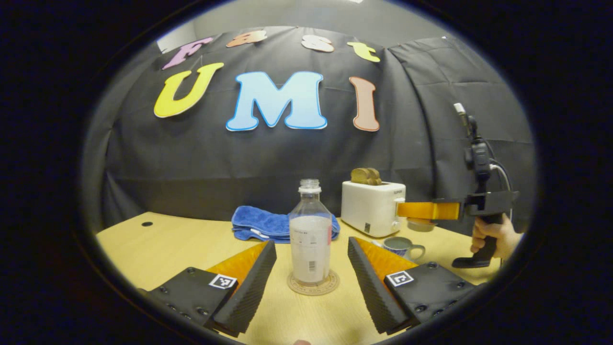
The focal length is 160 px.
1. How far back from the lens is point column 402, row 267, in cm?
7.5 centimetres
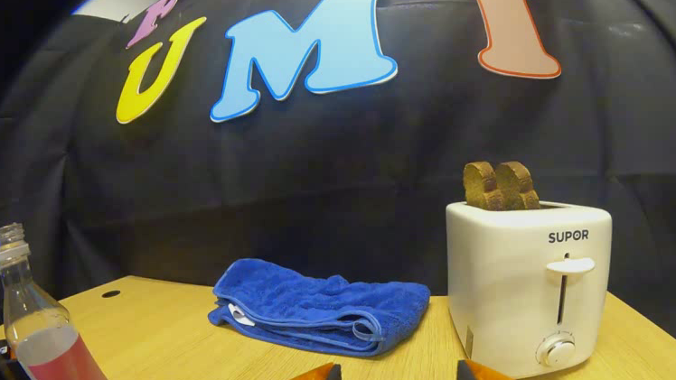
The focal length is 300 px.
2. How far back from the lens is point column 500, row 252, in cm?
16.6 centimetres
